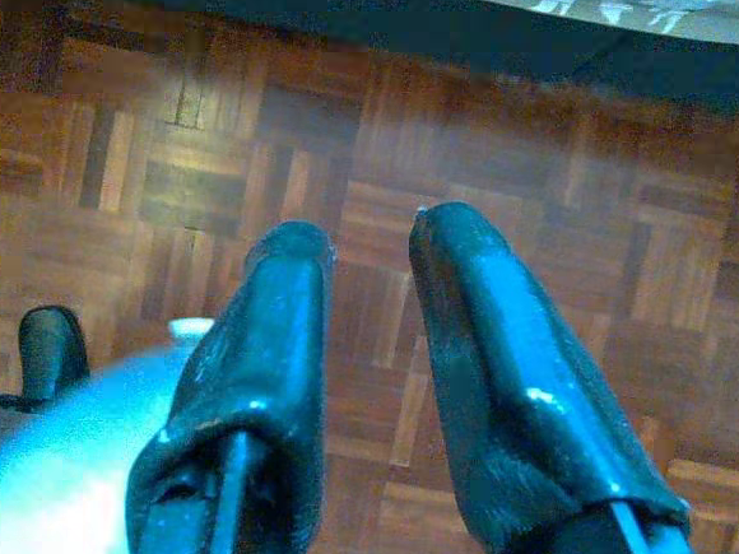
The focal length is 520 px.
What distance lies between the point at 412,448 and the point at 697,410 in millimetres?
425

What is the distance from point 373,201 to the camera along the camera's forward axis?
68.6cm

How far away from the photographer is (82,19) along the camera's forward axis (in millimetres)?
643

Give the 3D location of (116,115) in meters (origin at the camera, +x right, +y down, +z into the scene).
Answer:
(-0.327, -0.209, 0.654)

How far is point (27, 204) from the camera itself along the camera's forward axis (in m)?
0.653

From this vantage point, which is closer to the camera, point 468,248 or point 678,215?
point 468,248

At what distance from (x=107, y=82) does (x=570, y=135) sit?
2.032 ft

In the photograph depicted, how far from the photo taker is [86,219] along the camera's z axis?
659 mm

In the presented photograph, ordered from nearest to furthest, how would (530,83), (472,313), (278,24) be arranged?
1. (472,313)
2. (278,24)
3. (530,83)

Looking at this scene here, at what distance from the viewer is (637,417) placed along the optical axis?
74.4cm

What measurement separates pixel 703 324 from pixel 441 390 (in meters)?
0.818

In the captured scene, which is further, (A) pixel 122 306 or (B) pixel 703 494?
(B) pixel 703 494

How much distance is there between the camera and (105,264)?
0.662m

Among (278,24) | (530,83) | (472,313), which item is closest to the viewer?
(472,313)

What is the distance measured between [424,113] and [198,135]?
0.986ft

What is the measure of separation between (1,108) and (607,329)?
0.863 metres

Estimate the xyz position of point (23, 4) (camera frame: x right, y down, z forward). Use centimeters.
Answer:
(-43.7, -34.4, 63.7)

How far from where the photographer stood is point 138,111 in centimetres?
65.6

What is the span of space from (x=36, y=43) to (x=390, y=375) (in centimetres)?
63.1

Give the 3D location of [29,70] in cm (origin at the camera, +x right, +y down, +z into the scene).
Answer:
(-43.3, -26.4, 64.4)

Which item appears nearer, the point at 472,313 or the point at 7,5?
the point at 472,313

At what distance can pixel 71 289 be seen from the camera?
66.1cm

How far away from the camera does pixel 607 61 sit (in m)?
0.561
